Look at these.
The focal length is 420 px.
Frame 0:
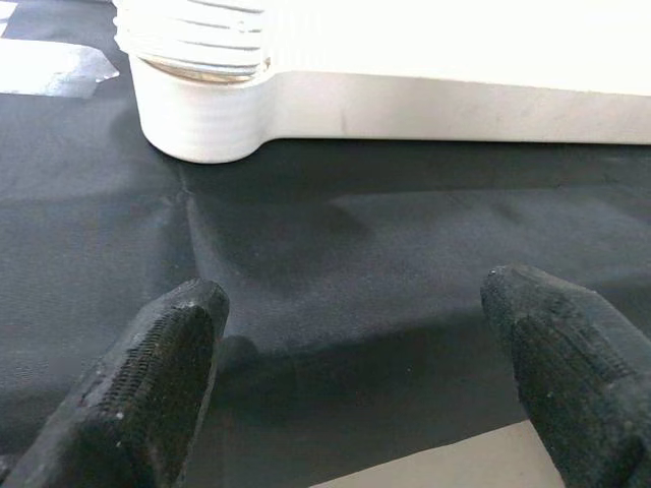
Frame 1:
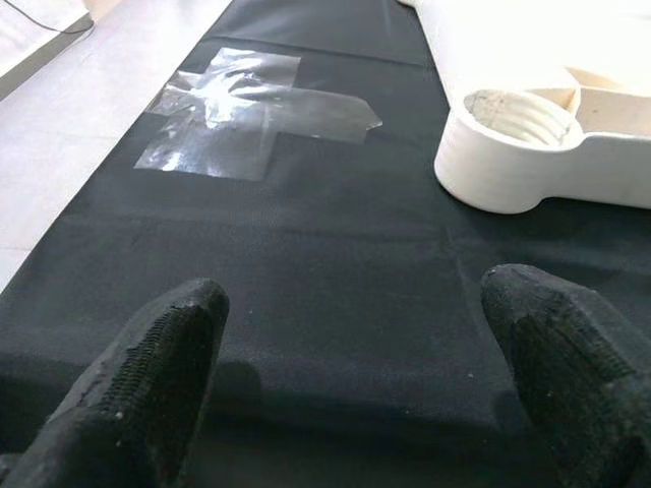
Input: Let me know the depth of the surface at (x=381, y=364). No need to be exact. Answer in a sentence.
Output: The scene depth at the surface at (x=381, y=364) is 145 mm.
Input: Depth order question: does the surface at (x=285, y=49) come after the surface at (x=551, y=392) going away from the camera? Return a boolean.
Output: True
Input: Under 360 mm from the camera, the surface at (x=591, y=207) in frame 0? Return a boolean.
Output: True
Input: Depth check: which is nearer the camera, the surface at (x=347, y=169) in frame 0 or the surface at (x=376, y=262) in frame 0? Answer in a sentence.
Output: Comparing the surface at (x=347, y=169) in frame 0 and the surface at (x=376, y=262) in frame 0, the smaller distance from the camera belongs to the surface at (x=376, y=262) in frame 0.
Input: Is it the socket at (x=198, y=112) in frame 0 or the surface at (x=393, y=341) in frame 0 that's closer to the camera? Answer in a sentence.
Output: Comparing the socket at (x=198, y=112) in frame 0 with the surface at (x=393, y=341) in frame 0, the nearer to the camera is the surface at (x=393, y=341) in frame 0.
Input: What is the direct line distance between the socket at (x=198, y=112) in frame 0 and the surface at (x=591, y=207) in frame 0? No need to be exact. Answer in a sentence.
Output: From the socket at (x=198, y=112) in frame 0 to the surface at (x=591, y=207) in frame 0 it is 203 mm.
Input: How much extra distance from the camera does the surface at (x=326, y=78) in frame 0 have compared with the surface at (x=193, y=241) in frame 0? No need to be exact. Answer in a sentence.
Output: From the viewpoint, the surface at (x=326, y=78) in frame 0 is farther than the surface at (x=193, y=241) in frame 0 by approximately 25 mm.
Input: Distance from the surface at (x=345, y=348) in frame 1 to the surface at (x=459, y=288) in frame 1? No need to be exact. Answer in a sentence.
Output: The direct distance between the surface at (x=459, y=288) in frame 1 and the surface at (x=345, y=348) in frame 1 works out to 57 mm.
